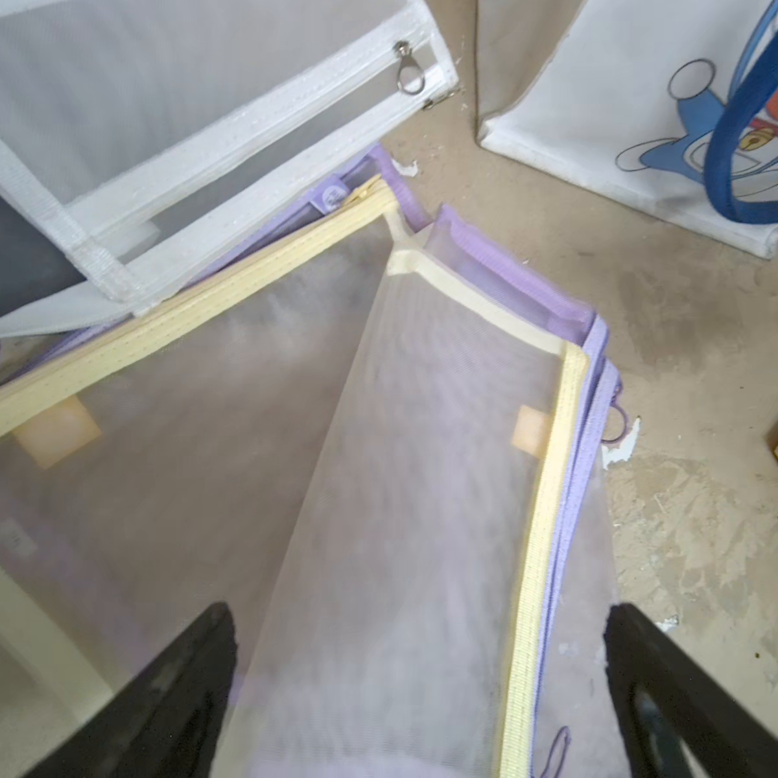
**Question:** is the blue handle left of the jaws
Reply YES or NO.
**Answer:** NO

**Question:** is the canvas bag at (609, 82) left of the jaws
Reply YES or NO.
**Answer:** NO

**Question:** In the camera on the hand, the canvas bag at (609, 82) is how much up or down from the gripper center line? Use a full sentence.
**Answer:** In the gripper's frame, the canvas bag at (609, 82) sits relative to its pointing line, up or down, at 12.1 centimeters up.

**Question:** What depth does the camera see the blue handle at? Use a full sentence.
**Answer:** Relative to the camera, the blue handle sits at a depth of 20.4 centimeters.

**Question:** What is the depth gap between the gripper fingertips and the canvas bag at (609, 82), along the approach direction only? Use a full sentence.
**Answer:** The remaining forward travel before the fingers are even with the canvas bag at (609, 82) is 24.2 centimeters.

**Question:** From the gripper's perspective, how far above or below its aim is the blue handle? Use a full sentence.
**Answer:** The up/down move of the end effector in its own frame that lines it up with the blue handle is 12.1 centimeters up.

